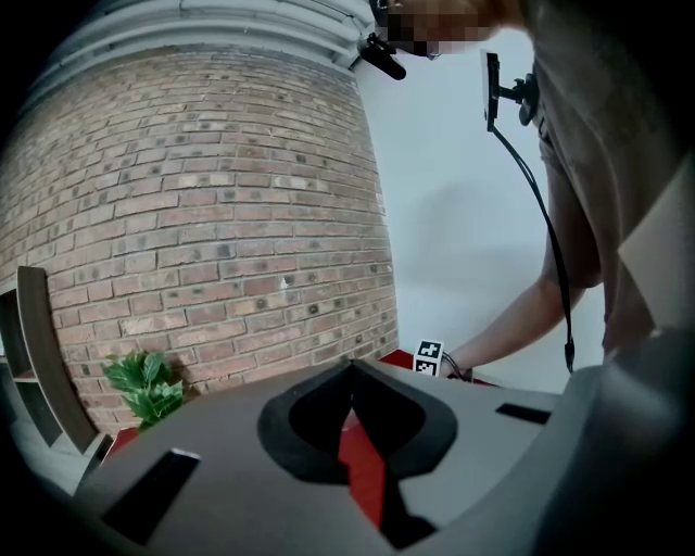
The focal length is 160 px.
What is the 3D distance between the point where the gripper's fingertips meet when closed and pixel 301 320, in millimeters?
486

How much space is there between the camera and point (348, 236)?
0.671 meters

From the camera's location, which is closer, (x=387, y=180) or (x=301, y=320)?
(x=301, y=320)

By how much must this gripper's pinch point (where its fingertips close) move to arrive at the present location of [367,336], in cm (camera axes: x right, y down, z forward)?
(9.0, 20.8, 61.2)

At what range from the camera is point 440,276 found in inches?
25.32

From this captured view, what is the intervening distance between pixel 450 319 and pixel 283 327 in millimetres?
667

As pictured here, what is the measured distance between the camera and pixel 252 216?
469mm

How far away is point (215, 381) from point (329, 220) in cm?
69.7

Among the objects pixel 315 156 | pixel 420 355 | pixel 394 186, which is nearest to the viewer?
pixel 420 355

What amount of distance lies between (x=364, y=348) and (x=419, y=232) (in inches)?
22.81

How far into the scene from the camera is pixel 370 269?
0.737m

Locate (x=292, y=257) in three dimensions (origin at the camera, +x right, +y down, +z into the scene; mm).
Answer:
(-184, -73, 544)

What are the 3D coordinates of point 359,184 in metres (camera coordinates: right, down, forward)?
(0.066, -0.453, 0.712)

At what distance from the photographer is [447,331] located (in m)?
0.638

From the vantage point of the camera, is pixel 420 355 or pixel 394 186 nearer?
pixel 420 355

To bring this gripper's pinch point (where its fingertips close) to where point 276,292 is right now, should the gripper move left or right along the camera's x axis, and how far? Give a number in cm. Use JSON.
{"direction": "left", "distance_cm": 23.7}

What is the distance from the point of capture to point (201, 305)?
0.385m

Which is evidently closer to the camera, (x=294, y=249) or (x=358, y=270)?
(x=294, y=249)

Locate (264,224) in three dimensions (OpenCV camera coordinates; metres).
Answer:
(-0.268, -0.181, 0.491)

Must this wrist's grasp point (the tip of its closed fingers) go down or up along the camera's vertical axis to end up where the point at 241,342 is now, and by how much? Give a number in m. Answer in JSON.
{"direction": "down", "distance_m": 0.146}

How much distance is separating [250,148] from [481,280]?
3.220 feet

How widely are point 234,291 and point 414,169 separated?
2.860 feet

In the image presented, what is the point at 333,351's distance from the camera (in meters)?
0.625

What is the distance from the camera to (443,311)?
647 millimetres

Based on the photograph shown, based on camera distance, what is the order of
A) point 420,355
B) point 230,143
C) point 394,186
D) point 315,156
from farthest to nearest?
point 394,186 > point 315,156 > point 230,143 > point 420,355

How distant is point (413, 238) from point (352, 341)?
538mm

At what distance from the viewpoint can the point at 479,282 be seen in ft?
1.713
